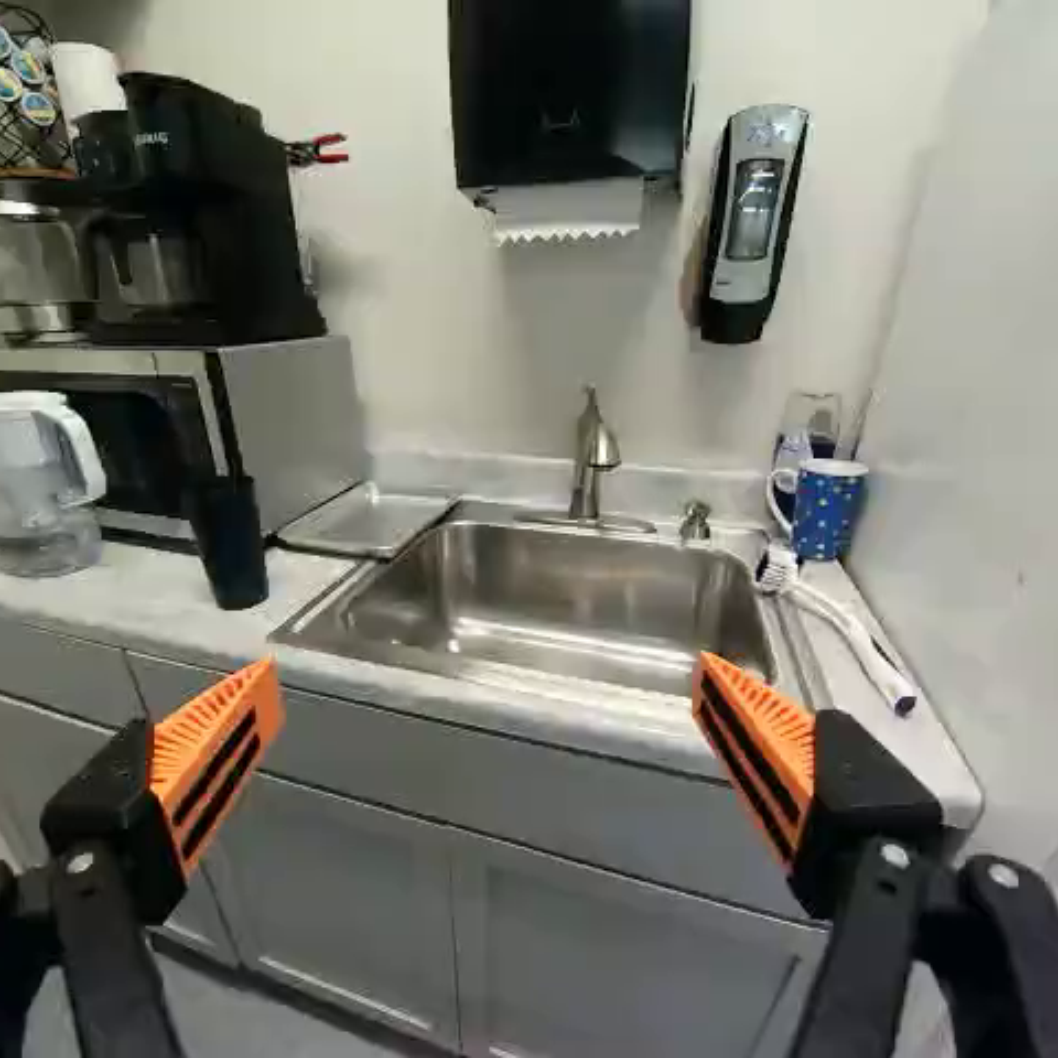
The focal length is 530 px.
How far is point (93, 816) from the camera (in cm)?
10.5
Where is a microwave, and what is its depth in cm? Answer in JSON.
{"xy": [170, 413], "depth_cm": 76.6}
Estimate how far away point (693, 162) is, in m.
0.800
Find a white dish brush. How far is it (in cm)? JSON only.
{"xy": [779, 571], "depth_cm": 70.4}
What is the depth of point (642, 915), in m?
0.594
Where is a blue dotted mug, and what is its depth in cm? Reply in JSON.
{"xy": [827, 490], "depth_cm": 76.3}
